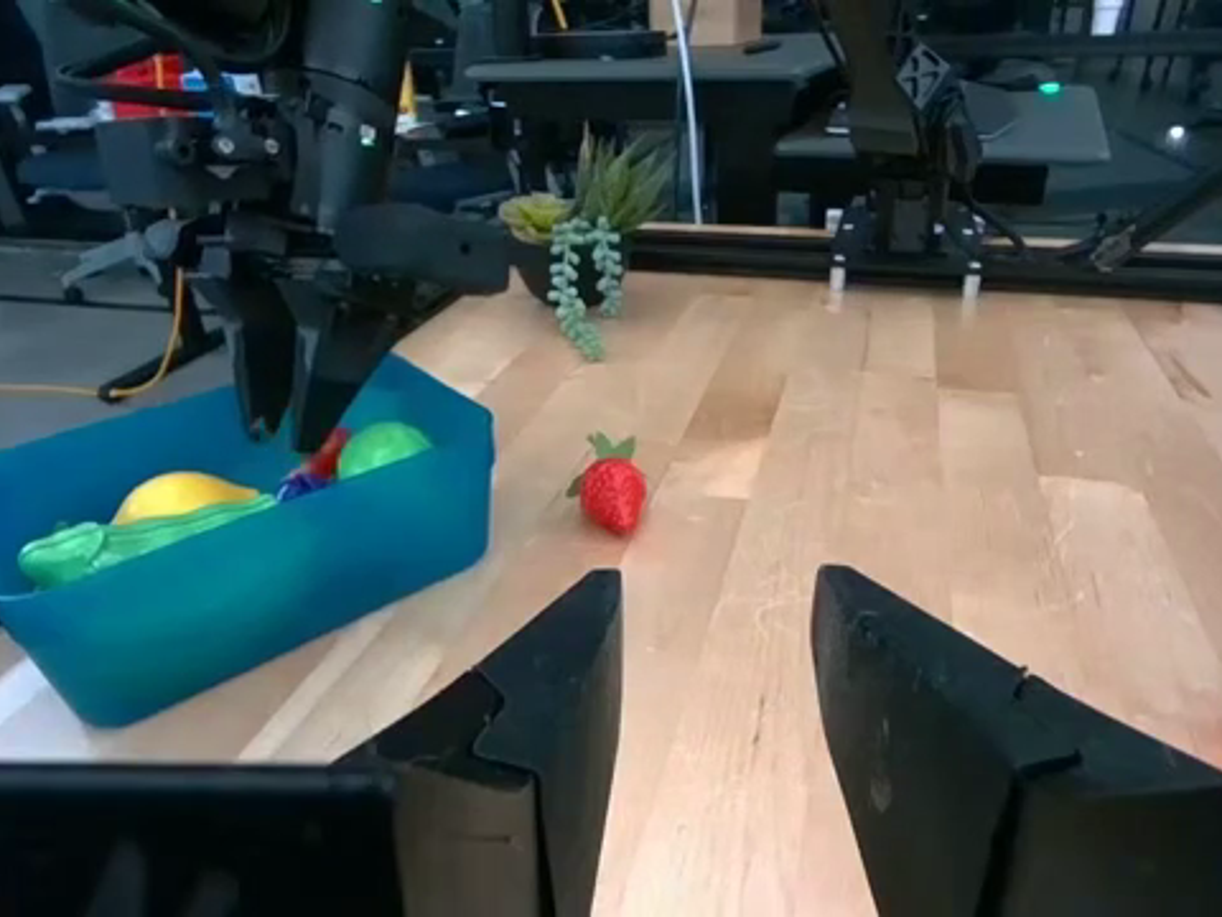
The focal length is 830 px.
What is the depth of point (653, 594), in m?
0.342
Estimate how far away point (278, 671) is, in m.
0.310
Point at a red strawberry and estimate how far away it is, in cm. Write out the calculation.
Location: (612, 487)
Edge pixels: (587, 471), (646, 495)
Size in pixels = sqrt((646 - 587)^2 + (495 - 471)^2) = 64 px
True size: about 2.9 cm
Depth = focal length * true size / size in pixels = 830 * 2.9 / 64 = 37.6 cm
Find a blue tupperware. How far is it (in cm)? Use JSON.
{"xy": [176, 620], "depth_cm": 28.5}
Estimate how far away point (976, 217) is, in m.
0.690
